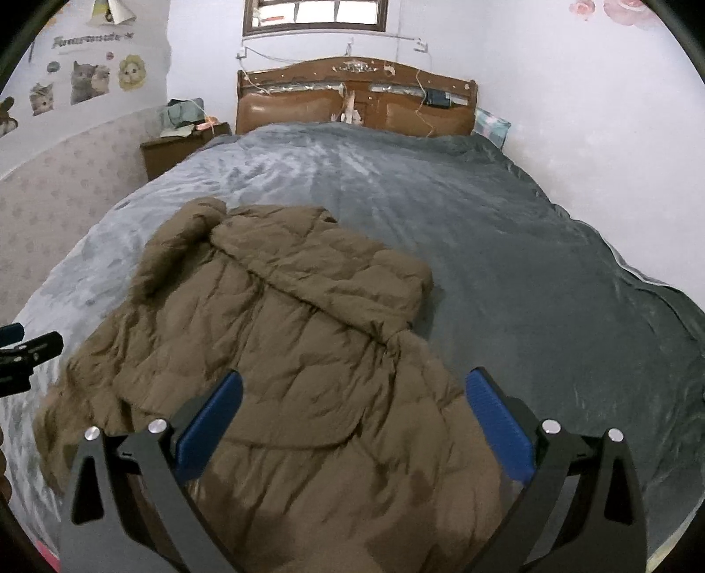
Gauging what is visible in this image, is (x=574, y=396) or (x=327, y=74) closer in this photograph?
(x=574, y=396)

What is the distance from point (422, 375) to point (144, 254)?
0.476 meters

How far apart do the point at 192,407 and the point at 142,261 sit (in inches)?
16.72

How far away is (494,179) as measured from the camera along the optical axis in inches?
42.22

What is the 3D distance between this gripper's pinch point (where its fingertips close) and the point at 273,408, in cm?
16.0

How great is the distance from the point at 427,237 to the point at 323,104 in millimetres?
1557

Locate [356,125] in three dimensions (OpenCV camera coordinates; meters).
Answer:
(0.015, -1.099, 1.568)

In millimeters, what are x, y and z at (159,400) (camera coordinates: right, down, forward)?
(-208, 117, 219)

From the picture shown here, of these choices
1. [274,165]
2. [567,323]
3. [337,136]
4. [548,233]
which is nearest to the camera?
[567,323]

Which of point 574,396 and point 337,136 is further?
point 337,136

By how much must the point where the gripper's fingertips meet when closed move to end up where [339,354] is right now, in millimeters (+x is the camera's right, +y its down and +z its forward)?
(-18, 39, 192)

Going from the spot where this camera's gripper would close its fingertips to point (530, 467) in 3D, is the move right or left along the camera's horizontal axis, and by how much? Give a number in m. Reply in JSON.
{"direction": "right", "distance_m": 0.048}

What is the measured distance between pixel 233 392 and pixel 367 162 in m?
1.157

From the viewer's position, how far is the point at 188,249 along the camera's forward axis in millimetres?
451

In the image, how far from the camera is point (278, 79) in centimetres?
149.8

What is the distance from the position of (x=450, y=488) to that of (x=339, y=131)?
169.3cm

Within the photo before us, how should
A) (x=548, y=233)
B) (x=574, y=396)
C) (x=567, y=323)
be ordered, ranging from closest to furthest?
(x=574, y=396) → (x=567, y=323) → (x=548, y=233)

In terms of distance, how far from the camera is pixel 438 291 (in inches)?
18.76

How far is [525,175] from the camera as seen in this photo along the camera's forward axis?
1.131m

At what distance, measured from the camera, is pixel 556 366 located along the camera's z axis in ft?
1.128

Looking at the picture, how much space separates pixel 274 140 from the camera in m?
1.294

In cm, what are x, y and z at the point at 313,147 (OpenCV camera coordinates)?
(-20.4, -72.2, 122.8)

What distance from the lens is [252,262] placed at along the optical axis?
42.7 cm

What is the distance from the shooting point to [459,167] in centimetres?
115.8

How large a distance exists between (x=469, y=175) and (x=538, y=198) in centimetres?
34.2

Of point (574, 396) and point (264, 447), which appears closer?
point (264, 447)

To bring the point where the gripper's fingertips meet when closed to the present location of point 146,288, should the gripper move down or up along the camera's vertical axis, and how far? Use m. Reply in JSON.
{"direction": "up", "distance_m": 0.041}
